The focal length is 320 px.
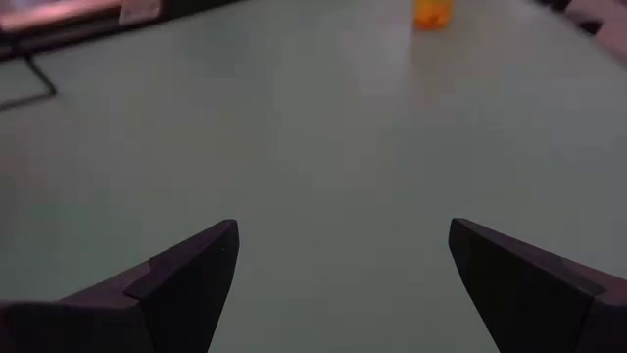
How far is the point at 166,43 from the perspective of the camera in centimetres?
37.5

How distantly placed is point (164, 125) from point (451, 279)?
0.266 meters

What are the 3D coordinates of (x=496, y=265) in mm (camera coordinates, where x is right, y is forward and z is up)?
(47, 83, -22)

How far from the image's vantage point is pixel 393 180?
225 millimetres

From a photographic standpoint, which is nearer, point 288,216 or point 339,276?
point 339,276

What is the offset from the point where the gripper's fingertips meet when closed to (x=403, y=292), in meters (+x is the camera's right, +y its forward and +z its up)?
(0.039, 0.071, -0.045)

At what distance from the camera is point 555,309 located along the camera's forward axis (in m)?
0.065

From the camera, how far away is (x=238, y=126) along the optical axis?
0.277m

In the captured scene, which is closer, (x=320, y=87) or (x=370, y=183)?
(x=370, y=183)

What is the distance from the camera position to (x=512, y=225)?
0.196 meters

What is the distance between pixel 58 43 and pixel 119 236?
32.3 cm

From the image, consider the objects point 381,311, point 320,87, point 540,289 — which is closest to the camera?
point 540,289

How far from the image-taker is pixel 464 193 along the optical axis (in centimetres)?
21.3

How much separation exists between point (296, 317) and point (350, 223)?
67mm

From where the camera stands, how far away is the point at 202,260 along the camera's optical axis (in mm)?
81

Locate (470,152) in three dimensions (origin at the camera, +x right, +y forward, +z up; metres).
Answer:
(0.113, 0.231, 0.020)

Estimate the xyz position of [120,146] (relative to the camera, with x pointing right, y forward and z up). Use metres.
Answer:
(-0.175, 0.280, 0.029)

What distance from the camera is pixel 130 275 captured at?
68 mm

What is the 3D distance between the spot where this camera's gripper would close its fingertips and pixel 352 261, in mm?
92

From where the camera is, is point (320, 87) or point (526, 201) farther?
point (320, 87)

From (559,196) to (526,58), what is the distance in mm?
150

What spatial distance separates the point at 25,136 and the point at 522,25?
50.1 cm

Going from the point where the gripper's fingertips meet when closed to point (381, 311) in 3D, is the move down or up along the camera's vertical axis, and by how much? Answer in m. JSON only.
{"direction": "down", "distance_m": 0.054}

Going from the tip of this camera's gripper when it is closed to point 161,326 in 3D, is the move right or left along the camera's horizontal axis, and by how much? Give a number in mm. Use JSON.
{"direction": "left", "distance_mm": 42}

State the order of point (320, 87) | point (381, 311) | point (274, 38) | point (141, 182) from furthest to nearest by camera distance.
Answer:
point (274, 38) > point (320, 87) > point (141, 182) > point (381, 311)

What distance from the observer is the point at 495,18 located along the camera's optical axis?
328 millimetres

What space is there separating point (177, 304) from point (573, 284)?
0.270 feet
